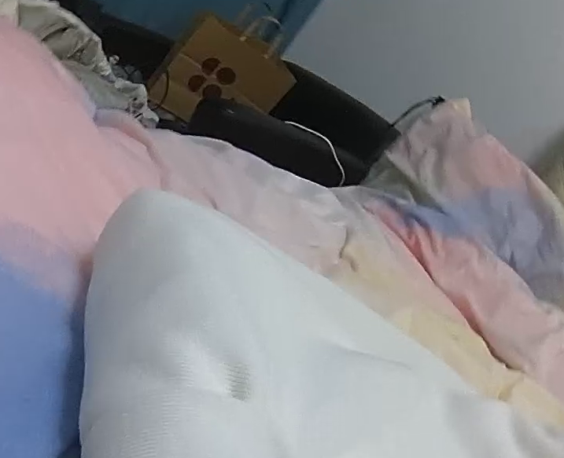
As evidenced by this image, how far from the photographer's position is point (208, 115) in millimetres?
1053

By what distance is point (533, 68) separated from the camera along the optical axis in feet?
5.000

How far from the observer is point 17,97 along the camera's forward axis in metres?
0.360

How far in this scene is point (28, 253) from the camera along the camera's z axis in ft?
0.852

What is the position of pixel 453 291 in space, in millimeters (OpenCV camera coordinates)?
(229, 74, 756)

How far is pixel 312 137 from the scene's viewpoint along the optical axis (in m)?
1.182

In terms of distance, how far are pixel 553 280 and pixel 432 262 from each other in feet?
0.774

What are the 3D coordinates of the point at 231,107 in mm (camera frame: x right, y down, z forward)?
(-86, -225, 1059)

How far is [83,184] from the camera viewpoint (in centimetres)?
33.7

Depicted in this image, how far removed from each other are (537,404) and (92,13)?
4.242ft

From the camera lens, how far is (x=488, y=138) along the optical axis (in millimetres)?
1046

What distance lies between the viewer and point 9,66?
381 mm

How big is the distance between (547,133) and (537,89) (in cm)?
13.2

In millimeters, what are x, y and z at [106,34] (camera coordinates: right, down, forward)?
(-436, -533, 1450)

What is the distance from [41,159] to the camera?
0.326 metres

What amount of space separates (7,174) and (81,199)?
46 mm

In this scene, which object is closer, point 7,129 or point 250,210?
point 7,129

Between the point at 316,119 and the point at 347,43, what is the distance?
45.3 centimetres

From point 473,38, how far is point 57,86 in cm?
149.6
